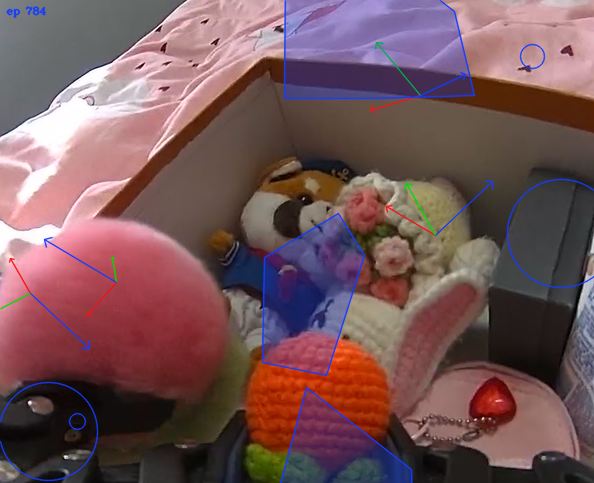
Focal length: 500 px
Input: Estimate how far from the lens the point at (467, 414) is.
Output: 19.1 cm
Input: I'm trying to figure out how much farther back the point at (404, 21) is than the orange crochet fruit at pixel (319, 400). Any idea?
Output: 33.5 cm
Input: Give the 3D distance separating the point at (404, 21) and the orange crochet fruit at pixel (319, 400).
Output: 43.0 cm
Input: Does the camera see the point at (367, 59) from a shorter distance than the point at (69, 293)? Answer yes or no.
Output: no
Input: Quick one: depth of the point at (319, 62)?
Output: 24.4 cm
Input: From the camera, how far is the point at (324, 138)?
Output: 28.5 cm
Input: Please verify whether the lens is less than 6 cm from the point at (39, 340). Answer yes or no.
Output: no
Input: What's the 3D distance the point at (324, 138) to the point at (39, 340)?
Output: 20.0 cm
